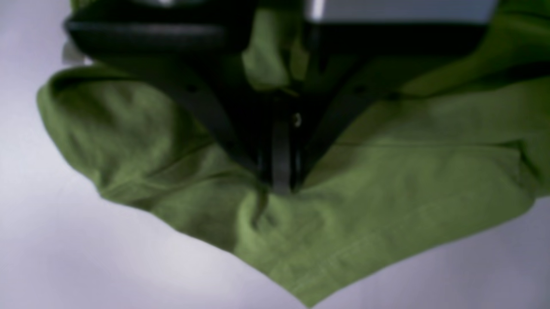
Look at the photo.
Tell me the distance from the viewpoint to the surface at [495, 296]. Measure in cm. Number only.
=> 11.9
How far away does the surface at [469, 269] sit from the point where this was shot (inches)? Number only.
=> 4.7
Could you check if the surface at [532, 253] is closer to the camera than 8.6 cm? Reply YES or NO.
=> NO
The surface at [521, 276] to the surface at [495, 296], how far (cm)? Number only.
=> 1.8
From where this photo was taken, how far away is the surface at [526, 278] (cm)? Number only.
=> 11.8
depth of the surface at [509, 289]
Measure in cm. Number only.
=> 11.9
